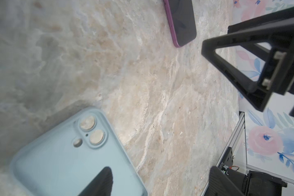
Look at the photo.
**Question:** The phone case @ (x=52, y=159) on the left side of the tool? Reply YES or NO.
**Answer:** YES

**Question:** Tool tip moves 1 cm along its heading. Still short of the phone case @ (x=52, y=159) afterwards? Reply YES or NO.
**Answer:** YES

